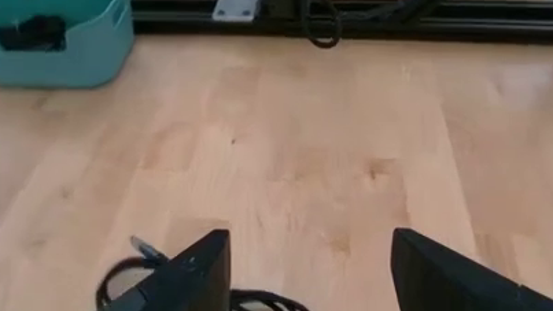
Point column 319, row 278 is at a depth of 309 millimeters.
Of point column 417, row 140 and point column 224, row 284, the one sitting further away is point column 417, row 140.
From the viewpoint of this photo, point column 438, row 84 is 470 millimeters away.
The direct distance between point column 319, row 278 and point column 244, row 51 works out to 305 millimeters.
Of point column 380, row 202 and point column 244, row 51, the more distant from the viewpoint is point column 244, row 51.
The range from the camera to point column 354, row 28 is 531 millimeters.
